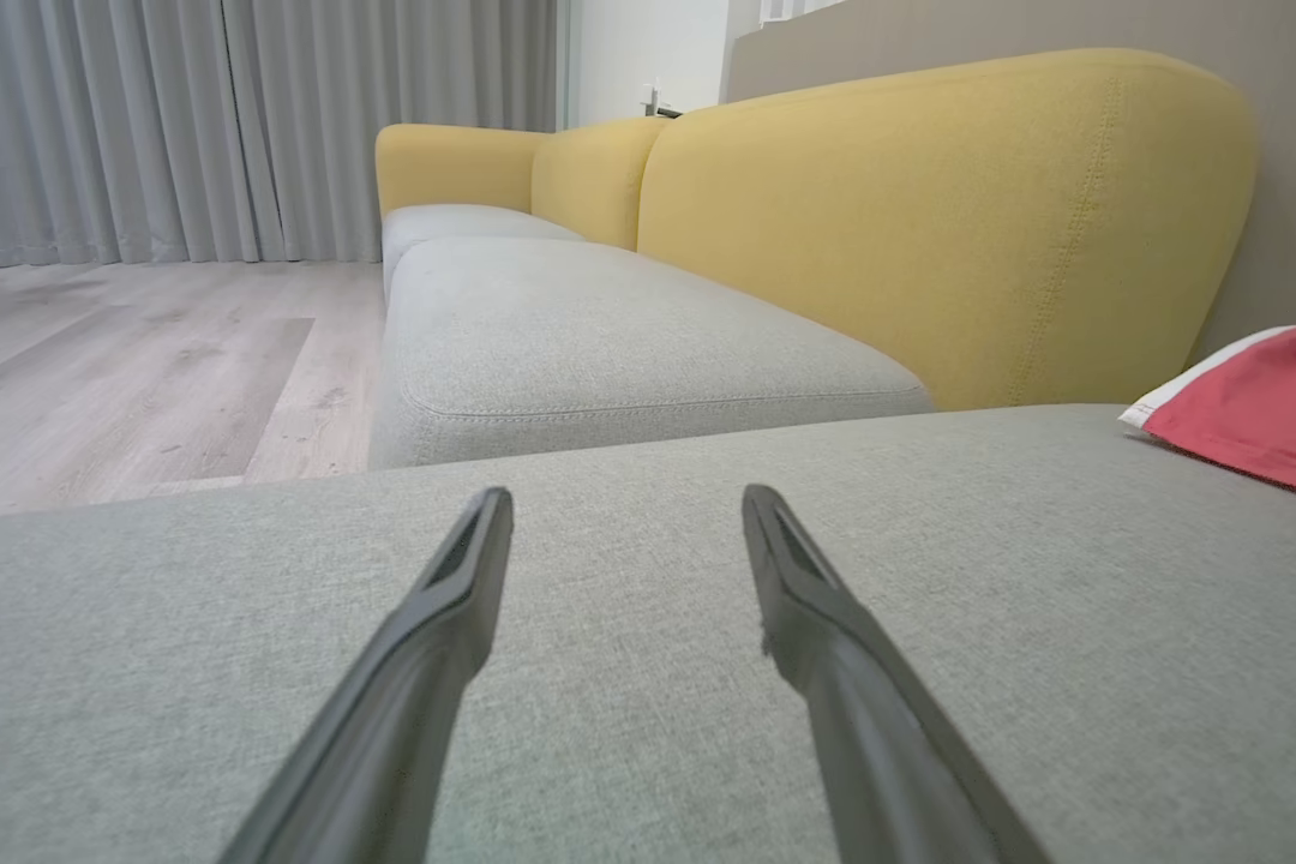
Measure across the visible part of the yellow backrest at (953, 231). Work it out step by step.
Real size ≈ 110.0 cm
Edge pixels: (638, 246), (1244, 219)
Size in pixels = √((1244 − 638)² + (246 − 219)²) = 607 px
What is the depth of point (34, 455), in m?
1.03
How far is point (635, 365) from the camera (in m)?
0.53
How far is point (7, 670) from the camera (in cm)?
14.6
